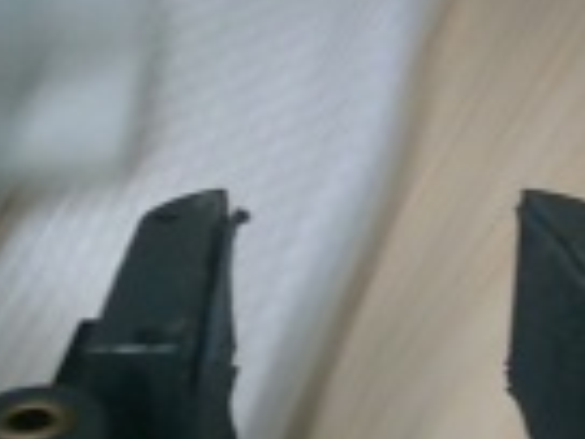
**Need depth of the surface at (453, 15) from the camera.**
Approximately 17.9 centimetres.

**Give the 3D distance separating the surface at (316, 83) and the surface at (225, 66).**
Approximately 1.7 centimetres.

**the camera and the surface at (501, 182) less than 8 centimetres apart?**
Nope.

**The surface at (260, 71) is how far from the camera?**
Approximately 17.3 centimetres.

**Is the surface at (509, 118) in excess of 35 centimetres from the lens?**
Nope.

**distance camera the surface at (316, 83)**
Approximately 17.3 centimetres.

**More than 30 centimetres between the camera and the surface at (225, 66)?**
Nope.

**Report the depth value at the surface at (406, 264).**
Approximately 15.9 centimetres.

